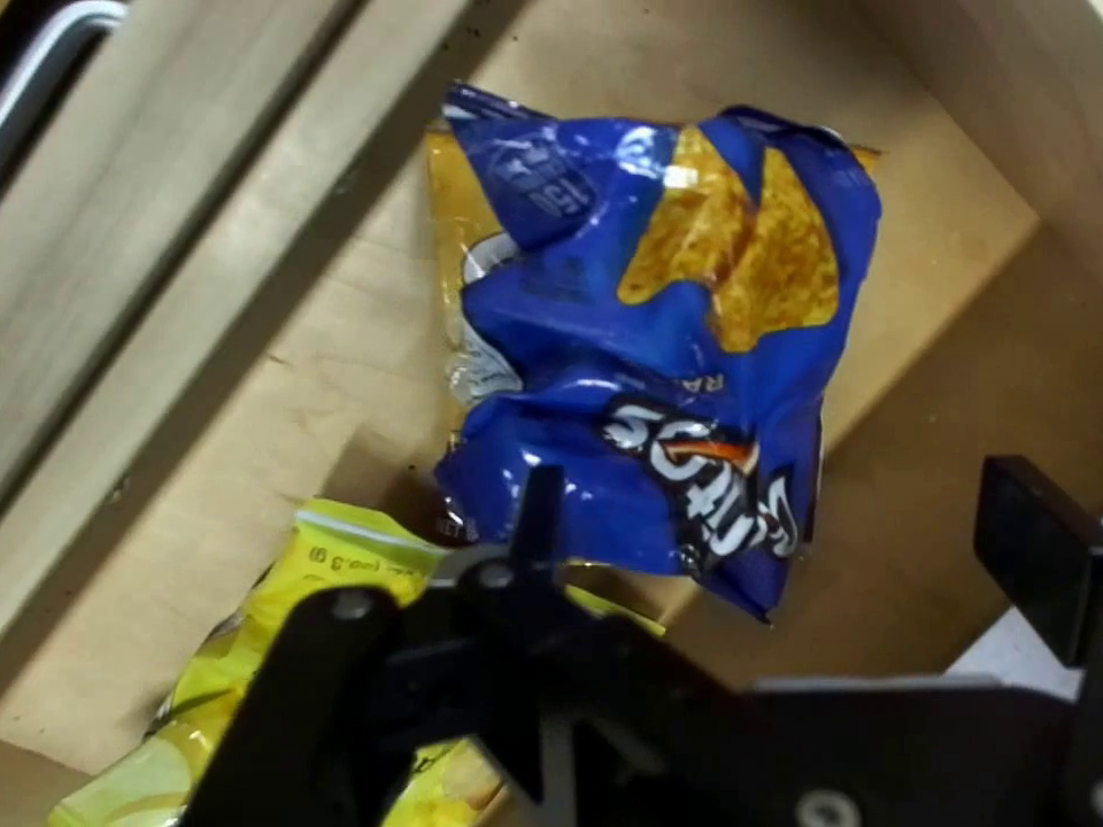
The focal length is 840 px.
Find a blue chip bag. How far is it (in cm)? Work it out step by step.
Position in the image: (666, 334)
Opposite edges: (570, 562), (667, 123)
Size in pixels = sqrt((667 - 570)^2 + (562 - 123)^2) = 450 px
Physical size: about 9.7 cm
Depth = focal length * physical size / size in pixels = 840 * 9.7 / 450 = 18.1 cm
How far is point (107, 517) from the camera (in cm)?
25.0
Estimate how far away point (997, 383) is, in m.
0.275
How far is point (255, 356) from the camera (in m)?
0.239
